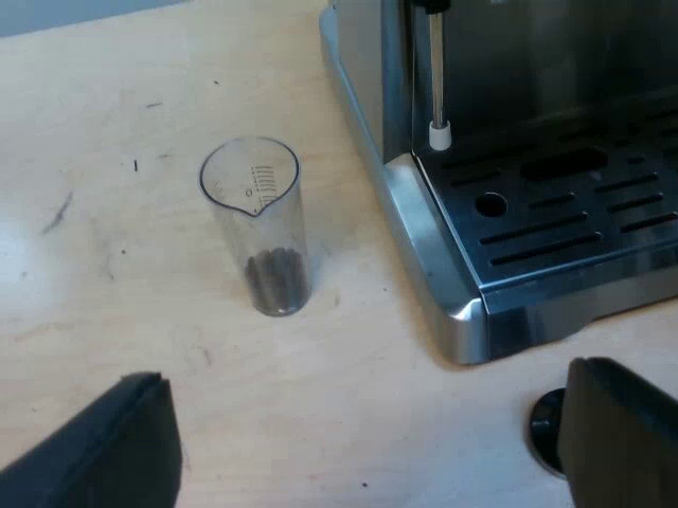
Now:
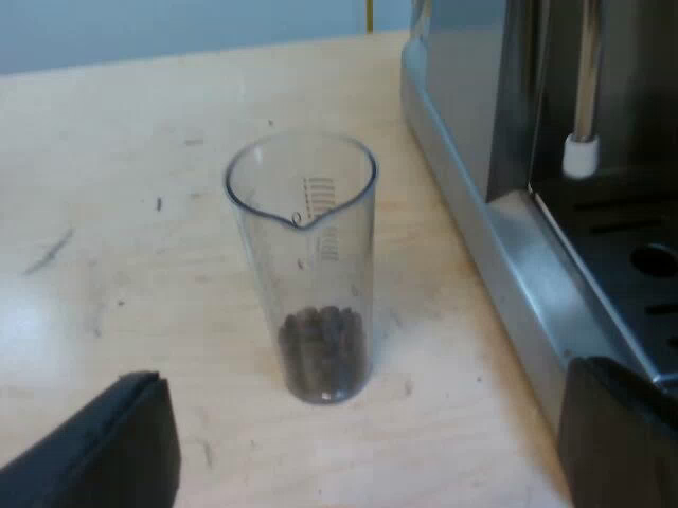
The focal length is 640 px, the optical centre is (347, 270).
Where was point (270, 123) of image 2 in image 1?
[216, 82]
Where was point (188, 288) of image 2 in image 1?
[171, 236]
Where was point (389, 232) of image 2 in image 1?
[319, 179]
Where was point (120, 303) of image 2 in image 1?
[122, 252]
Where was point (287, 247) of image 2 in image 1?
[246, 228]
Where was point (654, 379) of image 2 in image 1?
[479, 286]
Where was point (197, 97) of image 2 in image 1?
[149, 60]
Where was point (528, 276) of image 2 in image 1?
[409, 221]
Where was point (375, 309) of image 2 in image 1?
[312, 243]
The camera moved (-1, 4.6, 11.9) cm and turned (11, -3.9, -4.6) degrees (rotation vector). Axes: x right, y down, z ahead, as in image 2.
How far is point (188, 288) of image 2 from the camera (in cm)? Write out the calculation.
In image 1: (171, 236)
Lens distortion: small
With the camera's turn undone = (171, 236) rotated by (-11, 3.9, 4.6) degrees = (215, 347)
Disparity in y = 347 - 288 = 59 px
Pixels from centre = 347 - 270 = 77 px
Depth = (focal length × move down - pixels from centre × move ahead) / disparity = (640 × 4.6 - 77 × 11.9) / 59 = (2944 - 916.3) / 59 = 2027.7 / 59 = 34.4 cm
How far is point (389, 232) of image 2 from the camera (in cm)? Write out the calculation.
In image 1: (319, 179)
Lens distortion: small
With the camera's turn undone = (319, 179) rotated by (-11, 3.9, 4.6) degrees = (365, 302)
Disparity in y = 302 - 232 = 70 px
Pixels from centre = 302 - 270 = 32 px
Depth = (focal length × move down - pixels from centre × move ahead) / disparity = (640 × 4.6 - 32 × 11.9) / 70 = (2944 - 380.8) / 70 = 2563.2 / 70 = 36.6 cm
